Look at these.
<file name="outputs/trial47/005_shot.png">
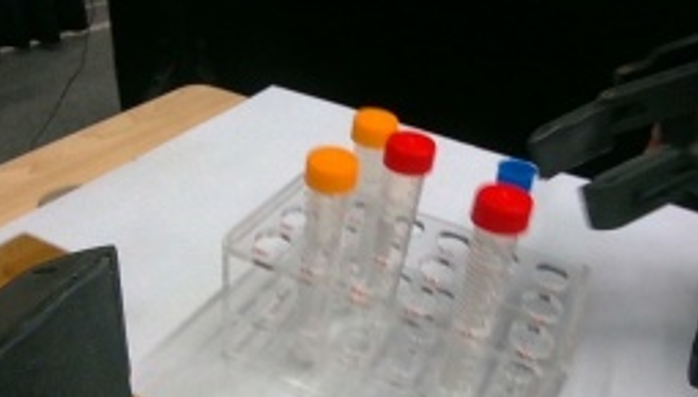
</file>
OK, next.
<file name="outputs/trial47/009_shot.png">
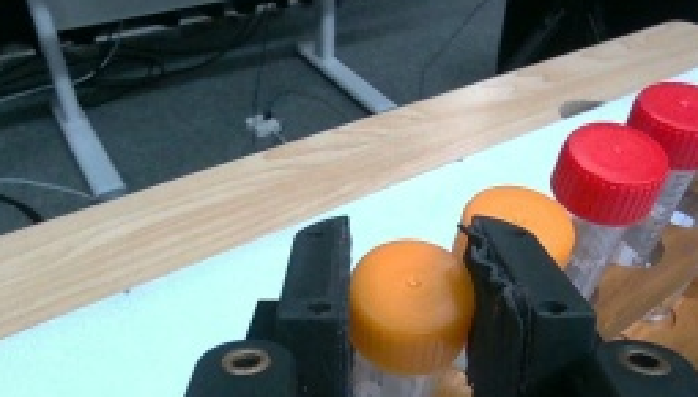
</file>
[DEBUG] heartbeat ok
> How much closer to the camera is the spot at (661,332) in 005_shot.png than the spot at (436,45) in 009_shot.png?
65.4 inches.
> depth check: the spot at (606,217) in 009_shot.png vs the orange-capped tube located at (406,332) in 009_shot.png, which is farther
The spot at (606,217) in 009_shot.png.
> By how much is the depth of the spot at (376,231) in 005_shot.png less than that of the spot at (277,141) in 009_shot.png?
48.8 inches.
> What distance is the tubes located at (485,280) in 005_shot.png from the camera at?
Roughly 8.8 inches.
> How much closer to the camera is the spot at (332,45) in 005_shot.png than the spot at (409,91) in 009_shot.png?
19.6 inches.
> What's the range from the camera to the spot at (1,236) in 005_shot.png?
Roughly 14.2 inches.
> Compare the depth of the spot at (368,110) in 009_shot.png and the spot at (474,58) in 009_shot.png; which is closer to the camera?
The spot at (368,110) in 009_shot.png.
